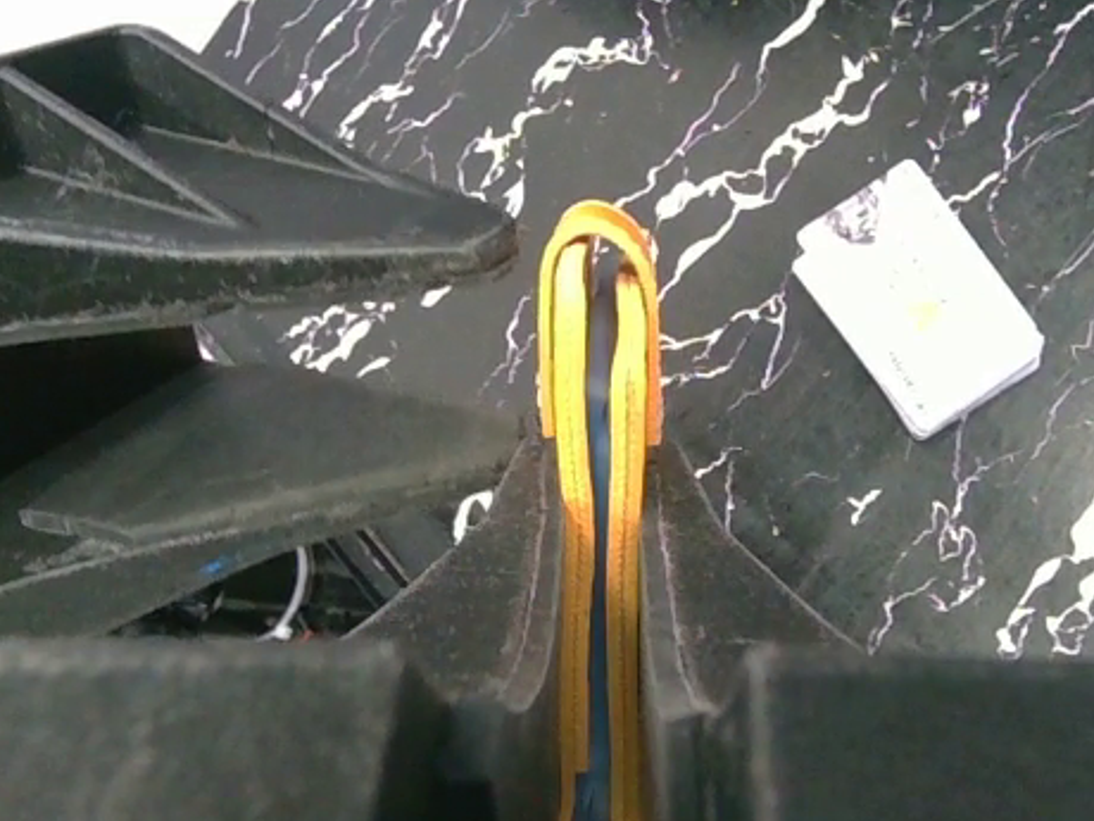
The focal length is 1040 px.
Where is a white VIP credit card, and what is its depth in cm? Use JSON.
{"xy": [902, 279], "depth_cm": 39.0}
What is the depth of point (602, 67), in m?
0.51
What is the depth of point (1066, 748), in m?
0.03
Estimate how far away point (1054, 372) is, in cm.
37.8
